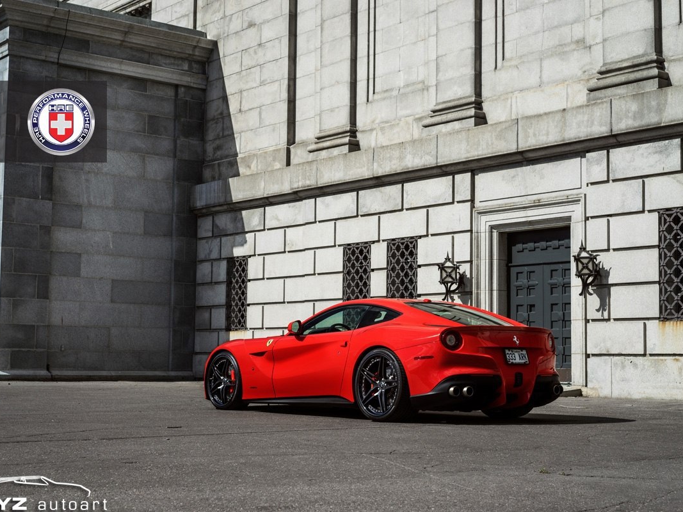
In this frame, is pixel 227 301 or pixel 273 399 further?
pixel 227 301

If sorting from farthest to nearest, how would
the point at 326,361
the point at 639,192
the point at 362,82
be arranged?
the point at 362,82 → the point at 639,192 → the point at 326,361

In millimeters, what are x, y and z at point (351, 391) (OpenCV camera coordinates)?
(102, 1432, 10609)

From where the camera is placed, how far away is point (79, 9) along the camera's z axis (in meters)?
23.4

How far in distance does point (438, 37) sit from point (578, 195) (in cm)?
488

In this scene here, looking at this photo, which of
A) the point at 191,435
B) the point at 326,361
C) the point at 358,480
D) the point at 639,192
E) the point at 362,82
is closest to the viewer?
the point at 358,480

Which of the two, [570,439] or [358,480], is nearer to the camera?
[358,480]

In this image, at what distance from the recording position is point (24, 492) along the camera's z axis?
5308mm

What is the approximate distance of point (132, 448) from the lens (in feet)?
24.4

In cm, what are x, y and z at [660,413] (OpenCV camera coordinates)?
(394, 194, 1237)

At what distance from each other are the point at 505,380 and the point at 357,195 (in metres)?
11.8

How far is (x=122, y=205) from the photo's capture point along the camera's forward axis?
24.5 meters

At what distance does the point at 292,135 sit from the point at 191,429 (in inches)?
606

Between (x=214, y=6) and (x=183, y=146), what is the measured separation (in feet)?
12.5

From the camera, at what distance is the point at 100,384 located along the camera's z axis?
67.6 ft

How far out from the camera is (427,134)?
20.1 metres

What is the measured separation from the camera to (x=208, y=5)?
26.3 metres

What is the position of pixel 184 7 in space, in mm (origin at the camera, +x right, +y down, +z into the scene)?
(-4234, -6687, 26977)

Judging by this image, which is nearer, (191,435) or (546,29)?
(191,435)

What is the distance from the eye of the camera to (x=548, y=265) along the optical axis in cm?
1829

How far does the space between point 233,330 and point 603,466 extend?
1842 centimetres

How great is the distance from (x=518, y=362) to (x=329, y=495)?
5.26m

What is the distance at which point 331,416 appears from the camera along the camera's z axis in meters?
11.0
